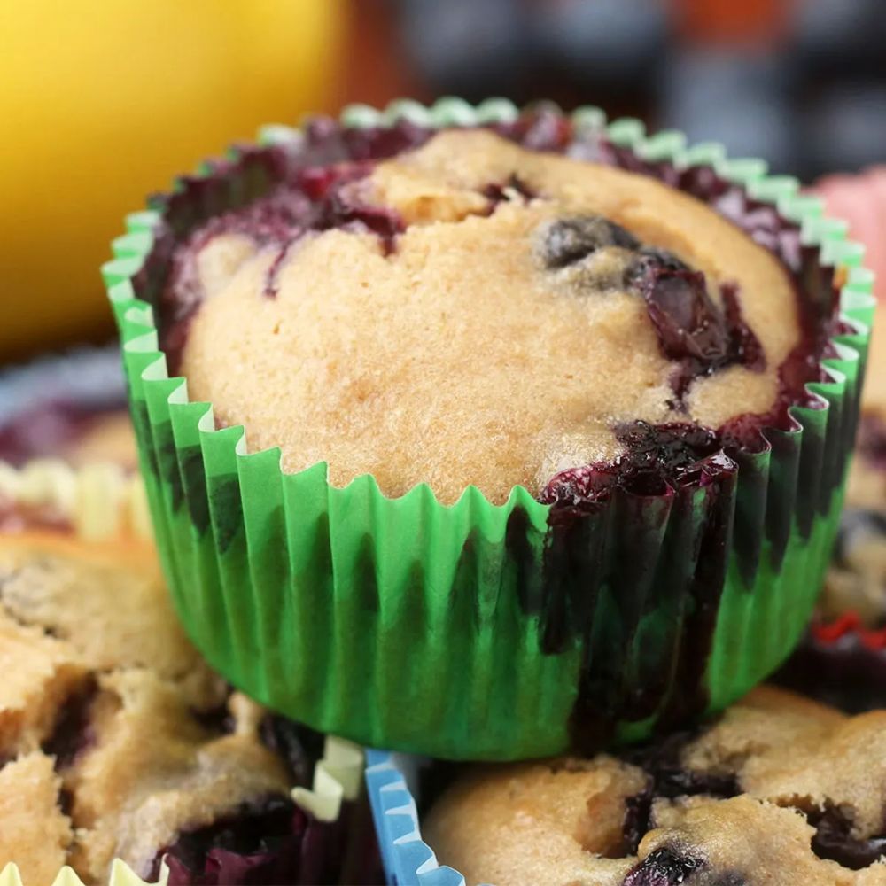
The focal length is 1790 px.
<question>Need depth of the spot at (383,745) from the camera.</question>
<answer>approximately 0.171 m</answer>
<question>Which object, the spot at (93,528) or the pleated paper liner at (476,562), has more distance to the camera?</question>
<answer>the spot at (93,528)</answer>
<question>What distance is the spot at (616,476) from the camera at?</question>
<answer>approximately 0.154 m</answer>
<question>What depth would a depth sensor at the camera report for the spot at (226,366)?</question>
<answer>approximately 0.168 m</answer>
